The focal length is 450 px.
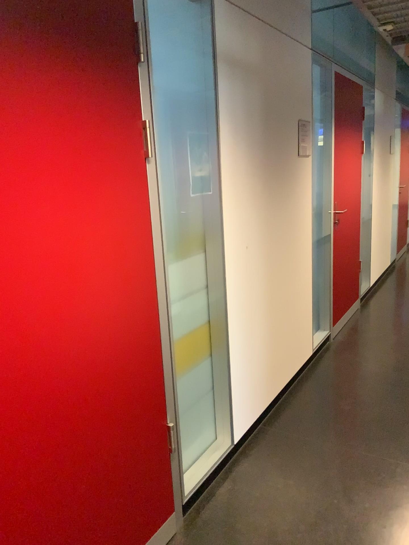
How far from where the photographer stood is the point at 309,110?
2943 mm

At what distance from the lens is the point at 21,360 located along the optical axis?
117 cm

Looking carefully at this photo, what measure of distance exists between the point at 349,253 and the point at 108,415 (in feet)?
9.91

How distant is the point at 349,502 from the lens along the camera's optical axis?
76.9 inches

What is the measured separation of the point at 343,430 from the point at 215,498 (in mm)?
855

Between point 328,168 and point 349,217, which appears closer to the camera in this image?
point 328,168

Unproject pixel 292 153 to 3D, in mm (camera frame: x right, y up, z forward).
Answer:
(536, 688, 2752)

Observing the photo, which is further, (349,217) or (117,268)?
(349,217)

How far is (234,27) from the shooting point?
2047mm

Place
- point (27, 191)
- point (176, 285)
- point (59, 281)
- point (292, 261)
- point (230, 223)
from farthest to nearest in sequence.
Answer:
point (292, 261) > point (230, 223) > point (176, 285) > point (59, 281) > point (27, 191)

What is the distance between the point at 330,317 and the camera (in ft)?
12.1

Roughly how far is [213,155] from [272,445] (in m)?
1.52

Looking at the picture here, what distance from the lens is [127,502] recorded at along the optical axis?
1586 millimetres

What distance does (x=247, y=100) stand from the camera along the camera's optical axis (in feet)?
7.13

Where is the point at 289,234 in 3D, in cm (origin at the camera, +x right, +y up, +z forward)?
(53, 20, 281)

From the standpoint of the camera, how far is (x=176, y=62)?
76.3 inches

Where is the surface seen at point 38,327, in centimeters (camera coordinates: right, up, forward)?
(-44, -16, 122)

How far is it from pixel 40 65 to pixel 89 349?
2.64 feet

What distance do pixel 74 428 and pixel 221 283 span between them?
1020mm

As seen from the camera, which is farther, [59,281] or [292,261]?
[292,261]

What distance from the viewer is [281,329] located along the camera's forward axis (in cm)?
278

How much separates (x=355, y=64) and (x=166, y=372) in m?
3.21

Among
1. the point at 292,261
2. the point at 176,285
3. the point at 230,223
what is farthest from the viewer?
the point at 292,261
